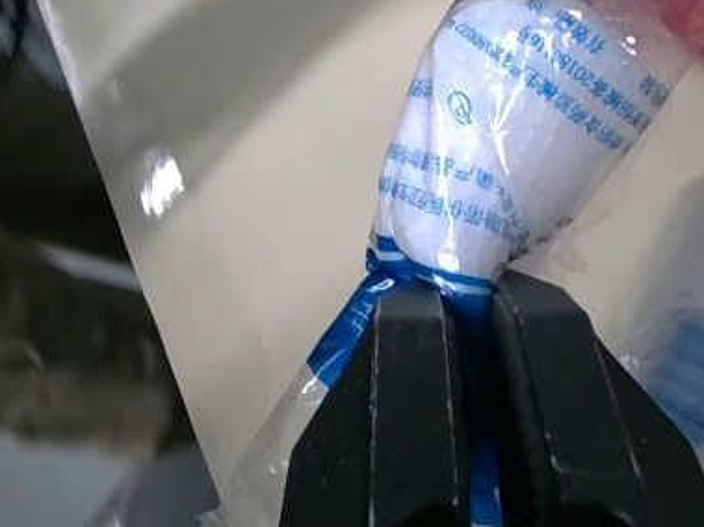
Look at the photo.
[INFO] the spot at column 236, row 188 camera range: 247 millimeters
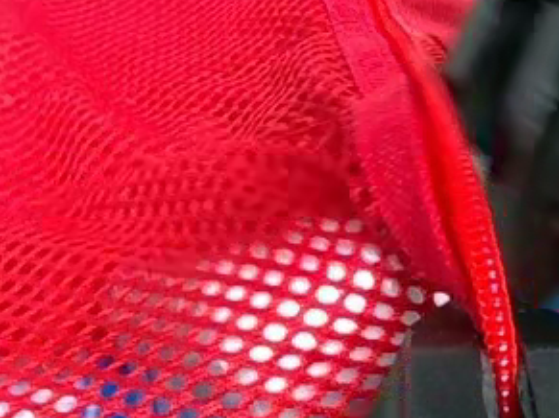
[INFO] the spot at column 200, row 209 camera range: 138 millimeters
